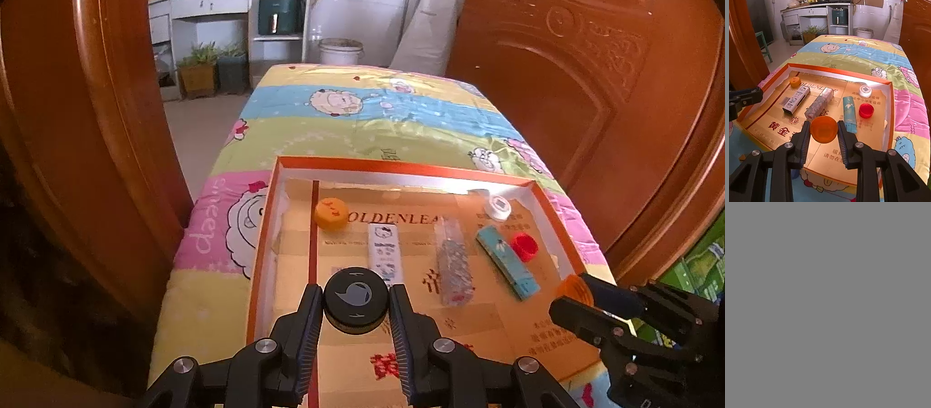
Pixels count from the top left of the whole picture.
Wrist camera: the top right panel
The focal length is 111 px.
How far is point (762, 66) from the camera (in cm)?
32.6
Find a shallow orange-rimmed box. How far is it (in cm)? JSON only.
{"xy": [891, 106], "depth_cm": 19.2}
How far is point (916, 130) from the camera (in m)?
0.17
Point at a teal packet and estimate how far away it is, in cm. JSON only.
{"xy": [849, 112], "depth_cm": 20.3}
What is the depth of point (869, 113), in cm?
20.3
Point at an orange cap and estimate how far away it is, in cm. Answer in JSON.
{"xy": [824, 129], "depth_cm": 10.8}
